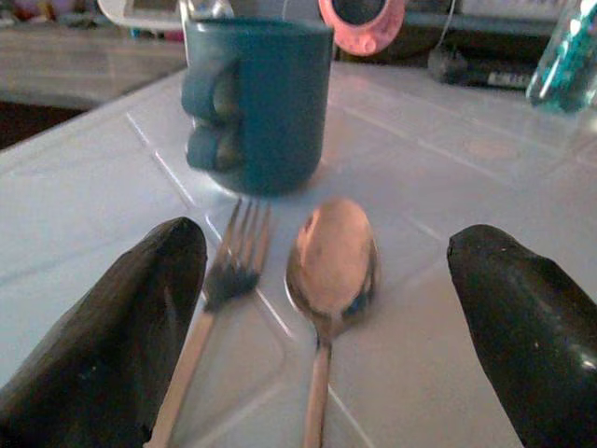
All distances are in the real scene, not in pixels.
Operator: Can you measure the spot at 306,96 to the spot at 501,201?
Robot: 142 mm
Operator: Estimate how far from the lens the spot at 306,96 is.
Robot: 193 mm
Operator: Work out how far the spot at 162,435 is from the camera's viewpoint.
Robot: 107 mm
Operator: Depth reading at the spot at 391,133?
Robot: 333 mm
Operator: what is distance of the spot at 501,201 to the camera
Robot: 239 mm
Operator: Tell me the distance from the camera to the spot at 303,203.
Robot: 222 mm
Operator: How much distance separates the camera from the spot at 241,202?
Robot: 218 mm
